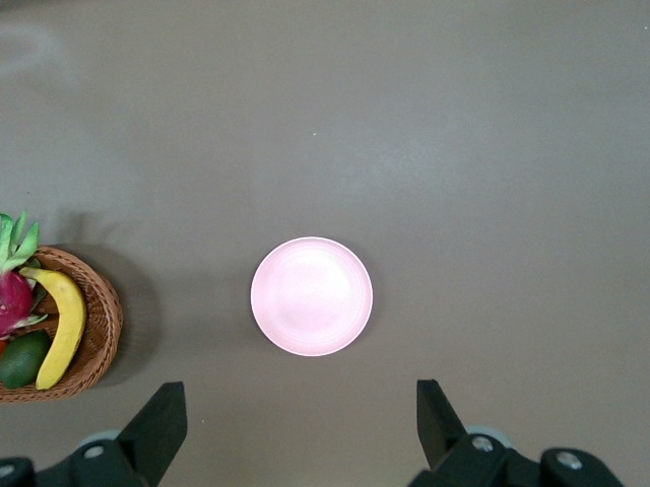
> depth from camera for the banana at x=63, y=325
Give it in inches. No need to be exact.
24 in
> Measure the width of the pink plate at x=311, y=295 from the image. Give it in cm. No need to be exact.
20 cm
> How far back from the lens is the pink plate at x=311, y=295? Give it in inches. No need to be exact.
26 in
